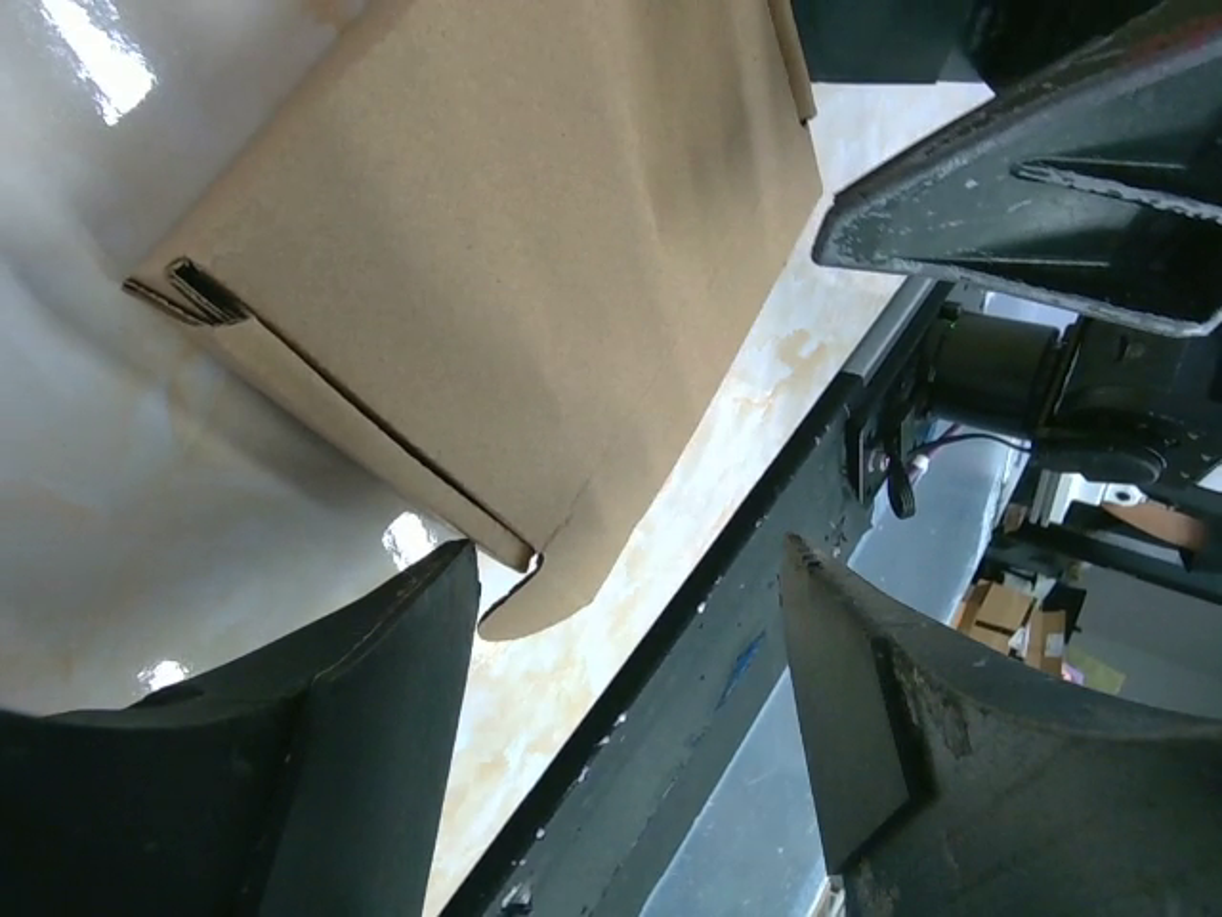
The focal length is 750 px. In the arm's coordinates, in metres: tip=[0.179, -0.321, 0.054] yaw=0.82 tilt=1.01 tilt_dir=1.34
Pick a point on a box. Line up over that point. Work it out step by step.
Box: at (516, 249)
Spot straight below the gripper: (570, 534)
Offset right in the picture ≈ -0.008 m
Offset up in the picture ≈ 0.060 m
Picture right, in the arm's axes = (cos(yaw), sin(yaw)) = (cos(0.82), sin(0.82)) = (0.682, 0.731)
Picture up, in the arm's axes = (-sin(yaw), cos(yaw)) = (-0.731, 0.682)
Move = offset right × picture right + offset up × picture up = -0.008 × (0.682, 0.731) + 0.060 × (-0.731, 0.682) = (-0.049, 0.035) m
Target = tip + move = (0.179, -0.321) + (-0.049, 0.035) = (0.130, -0.286) m
Distance to move = √((-0.049)² + 0.035²) = 0.060 m
Lined up already (within 0.02 m)? 0.060 ≥ 0.02, so no
